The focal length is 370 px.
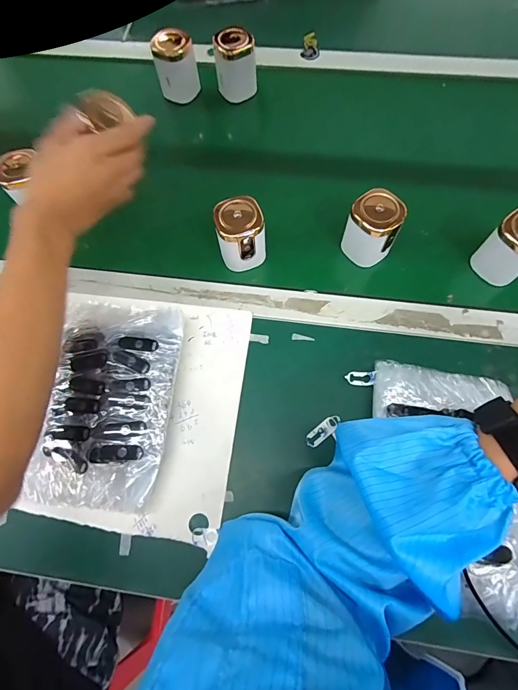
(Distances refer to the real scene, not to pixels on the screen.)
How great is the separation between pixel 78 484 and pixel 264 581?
0.711 ft

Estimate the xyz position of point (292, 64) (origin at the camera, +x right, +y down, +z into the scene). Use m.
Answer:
(0.055, -0.459, 0.602)

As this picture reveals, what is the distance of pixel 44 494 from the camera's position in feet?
1.200

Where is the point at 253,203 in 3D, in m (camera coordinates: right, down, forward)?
(-0.006, -0.160, 0.417)

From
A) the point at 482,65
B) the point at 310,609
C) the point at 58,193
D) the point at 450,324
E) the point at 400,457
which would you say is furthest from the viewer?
the point at 482,65

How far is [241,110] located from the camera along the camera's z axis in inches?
24.75

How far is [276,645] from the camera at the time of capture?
18.9cm

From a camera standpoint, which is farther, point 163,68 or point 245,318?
point 163,68

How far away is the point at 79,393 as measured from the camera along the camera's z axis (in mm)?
373

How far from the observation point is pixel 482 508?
0.755 ft

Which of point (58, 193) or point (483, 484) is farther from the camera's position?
point (58, 193)

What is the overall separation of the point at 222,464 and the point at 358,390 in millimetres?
165

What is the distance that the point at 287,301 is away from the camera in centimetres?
45.0

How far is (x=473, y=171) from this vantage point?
50.6cm

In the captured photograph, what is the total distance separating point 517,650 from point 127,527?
363 millimetres

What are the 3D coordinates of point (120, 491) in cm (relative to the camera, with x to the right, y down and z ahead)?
(-13.2, 14.0, 35.2)

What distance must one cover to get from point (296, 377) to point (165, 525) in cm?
20.3

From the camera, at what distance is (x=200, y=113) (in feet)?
2.069

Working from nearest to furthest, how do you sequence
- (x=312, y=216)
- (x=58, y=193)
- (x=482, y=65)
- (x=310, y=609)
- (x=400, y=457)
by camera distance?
(x=310, y=609), (x=400, y=457), (x=58, y=193), (x=312, y=216), (x=482, y=65)

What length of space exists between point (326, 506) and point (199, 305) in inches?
10.59

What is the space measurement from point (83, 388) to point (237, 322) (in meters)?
0.181

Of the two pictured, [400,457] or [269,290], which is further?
[269,290]

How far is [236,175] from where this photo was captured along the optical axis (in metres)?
0.499
